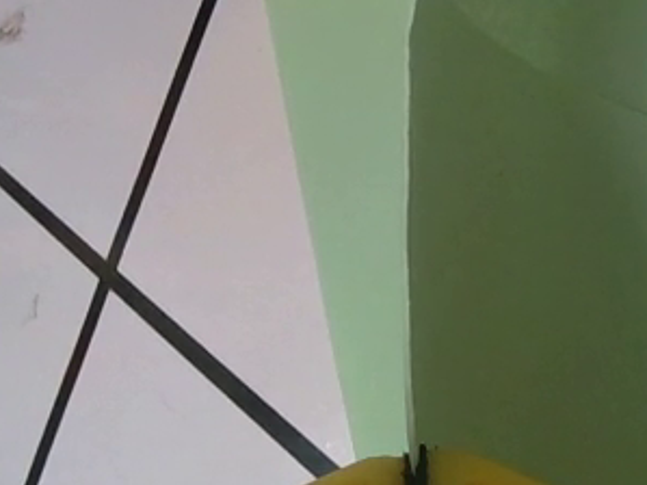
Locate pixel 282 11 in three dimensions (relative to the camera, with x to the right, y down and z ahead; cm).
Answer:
(-0.7, -3.9, 14.3)

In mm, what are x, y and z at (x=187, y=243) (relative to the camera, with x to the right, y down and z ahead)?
(-24, 0, 154)

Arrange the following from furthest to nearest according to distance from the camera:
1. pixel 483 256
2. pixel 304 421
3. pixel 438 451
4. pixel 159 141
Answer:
pixel 159 141, pixel 304 421, pixel 483 256, pixel 438 451

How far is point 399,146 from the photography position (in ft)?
0.410

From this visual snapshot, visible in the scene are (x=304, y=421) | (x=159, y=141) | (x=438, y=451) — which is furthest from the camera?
(x=159, y=141)

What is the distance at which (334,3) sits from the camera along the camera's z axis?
135 mm

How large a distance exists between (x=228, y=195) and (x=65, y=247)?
0.157 ft

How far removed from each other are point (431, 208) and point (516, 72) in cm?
2.1

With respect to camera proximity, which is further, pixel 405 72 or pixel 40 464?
pixel 40 464

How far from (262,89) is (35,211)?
2.73 inches

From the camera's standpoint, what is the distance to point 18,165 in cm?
19.4

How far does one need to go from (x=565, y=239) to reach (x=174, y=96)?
0.273 feet

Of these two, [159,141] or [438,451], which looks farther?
[159,141]

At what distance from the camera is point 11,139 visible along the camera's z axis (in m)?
0.196

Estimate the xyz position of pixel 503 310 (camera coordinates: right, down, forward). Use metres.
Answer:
(0.023, 0.009, 0.110)

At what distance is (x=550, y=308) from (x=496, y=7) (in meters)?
0.041

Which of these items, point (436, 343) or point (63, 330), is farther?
point (63, 330)

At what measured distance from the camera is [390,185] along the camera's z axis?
12.6cm

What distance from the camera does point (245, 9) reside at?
14.9cm

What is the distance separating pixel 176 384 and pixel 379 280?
1.87 inches

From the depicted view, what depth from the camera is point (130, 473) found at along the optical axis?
6.28 inches

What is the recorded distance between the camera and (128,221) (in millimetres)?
166

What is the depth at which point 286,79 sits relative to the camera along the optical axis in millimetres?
141
